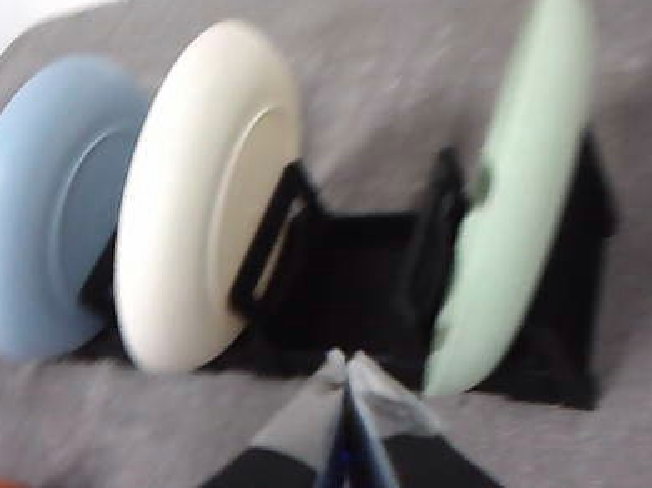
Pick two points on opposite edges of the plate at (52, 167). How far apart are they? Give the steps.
True span ≈ 18.2 cm
Edges: (16, 359), (75, 55)
Span in the image = √((75 − 16)² + (359 − 55)²) = 310 px
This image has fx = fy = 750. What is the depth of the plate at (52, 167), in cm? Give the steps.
Distance = focal length × true span ÷ span in the image = 750 × 18.2 ÷ 310 = 44.0 cm
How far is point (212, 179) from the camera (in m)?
0.348
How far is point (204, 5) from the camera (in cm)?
83.6
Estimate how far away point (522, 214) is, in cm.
24.9
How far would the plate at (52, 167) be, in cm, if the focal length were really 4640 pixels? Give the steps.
Distance = focal length × true span ÷ span in the image = 4640 × 18.2 ÷ 310 = 272.4 cm
